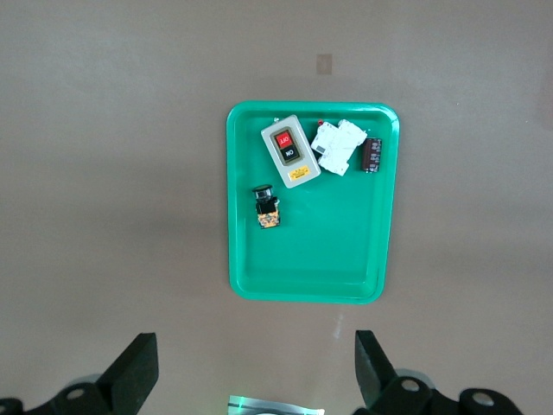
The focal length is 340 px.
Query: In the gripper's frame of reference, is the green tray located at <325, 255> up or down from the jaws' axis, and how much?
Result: down: 5.2 centimeters
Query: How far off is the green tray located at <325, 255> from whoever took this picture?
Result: about 58.5 centimeters
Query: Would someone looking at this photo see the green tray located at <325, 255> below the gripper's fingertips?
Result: no
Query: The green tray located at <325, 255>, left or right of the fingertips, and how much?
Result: right: 9.0 centimeters
